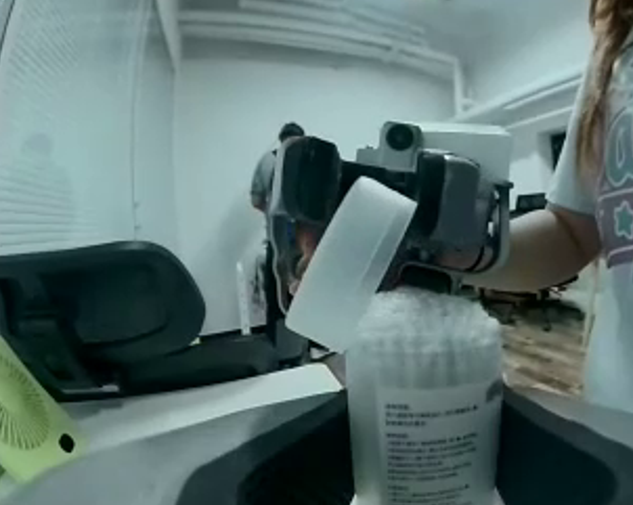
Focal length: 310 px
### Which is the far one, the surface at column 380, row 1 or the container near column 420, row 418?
The surface at column 380, row 1.

